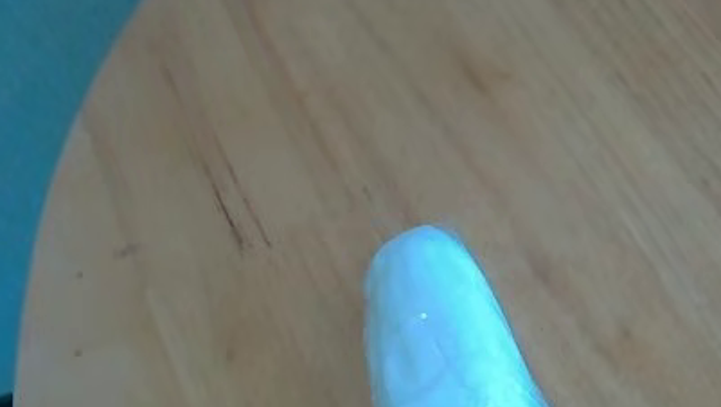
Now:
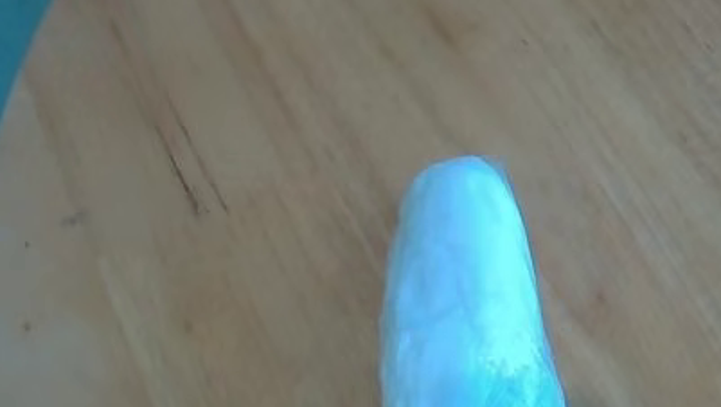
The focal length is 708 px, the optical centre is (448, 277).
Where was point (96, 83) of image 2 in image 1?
[149, 125]
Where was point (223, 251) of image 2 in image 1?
[265, 284]
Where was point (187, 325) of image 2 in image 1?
[230, 353]
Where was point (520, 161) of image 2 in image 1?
[549, 202]
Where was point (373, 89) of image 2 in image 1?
[409, 133]
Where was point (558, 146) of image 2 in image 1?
[585, 189]
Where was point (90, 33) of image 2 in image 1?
[145, 79]
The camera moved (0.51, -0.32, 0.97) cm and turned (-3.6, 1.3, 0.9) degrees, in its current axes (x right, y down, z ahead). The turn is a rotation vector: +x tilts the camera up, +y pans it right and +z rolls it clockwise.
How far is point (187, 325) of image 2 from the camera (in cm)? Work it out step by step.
Same point in image 1: (230, 353)
Lens distortion: small
Without the rotation = (230, 353) rotated by (3.6, -1.3, -0.9) degrees = (214, 312)
Shift in x = 214 − 187 = 27 px
Pixels from centre = 214 − 448 = -234 px
Depth = (focal length × move right − pixels from centre × move ahead) / shift = (708 × 0.51 − (-234) × 0.97) / 27 = (361.08 − (-226.98)) / 27 = 588.06 / 27 = 21.8 cm
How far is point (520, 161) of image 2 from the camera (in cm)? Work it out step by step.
Same point in image 1: (549, 202)
Lens distortion: small
Without the rotation = (549, 202) rotated by (3.6, -1.3, -0.9) degrees = (532, 155)
Shift in x = 532 − 520 = 12 px
Pixels from centre = 532 − 448 = 84 px
Depth = (focal length × move right − pixels from centre × move ahead) / shift = (708 × 0.51 − 84 × 0.97) / 12 = (361.08 − 81.48) / 12 = 279.6 / 12 = 23.3 cm
